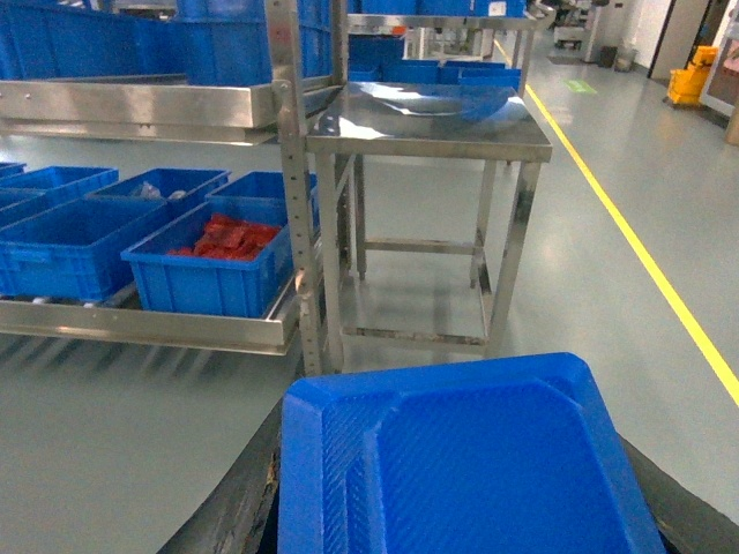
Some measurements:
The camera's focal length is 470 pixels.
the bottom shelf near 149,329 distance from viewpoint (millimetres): 1200
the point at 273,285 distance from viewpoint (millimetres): 1247
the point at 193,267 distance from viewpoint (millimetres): 1125
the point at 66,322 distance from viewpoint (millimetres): 1213
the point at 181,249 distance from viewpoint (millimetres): 1368
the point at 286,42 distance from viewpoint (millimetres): 900
